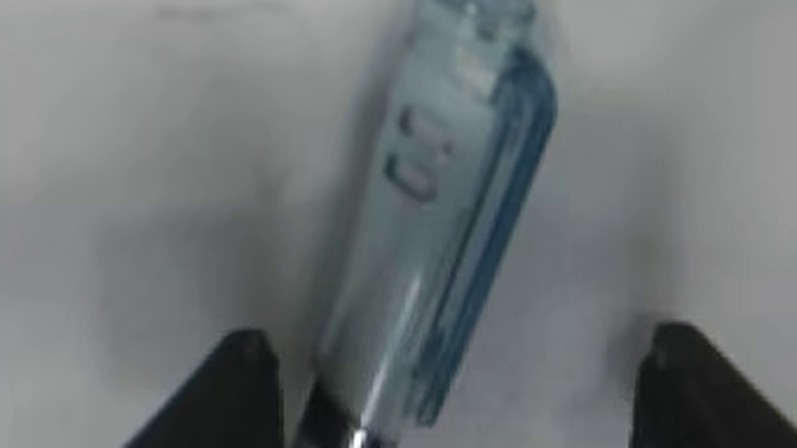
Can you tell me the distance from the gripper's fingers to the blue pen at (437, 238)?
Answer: 1.8 cm
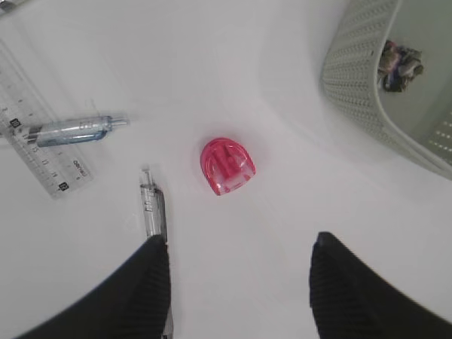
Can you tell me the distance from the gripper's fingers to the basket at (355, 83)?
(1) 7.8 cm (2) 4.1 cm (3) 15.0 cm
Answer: (3)
